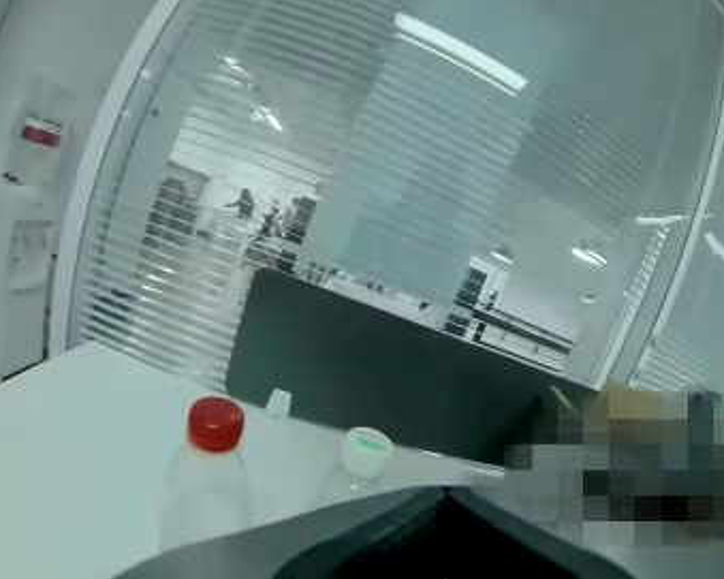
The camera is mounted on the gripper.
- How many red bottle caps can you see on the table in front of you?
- Just one
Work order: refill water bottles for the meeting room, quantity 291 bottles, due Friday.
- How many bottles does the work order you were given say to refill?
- 291 bottles
- The red-capped bottle seen at [214, 464] is how far from the camera? Use a full sentence.
- The camera sees the red-capped bottle seen at [214, 464] at a depth of 16.7 cm.
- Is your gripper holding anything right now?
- No, nothing can be seen held in the gripper.
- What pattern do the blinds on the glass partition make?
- Stripes
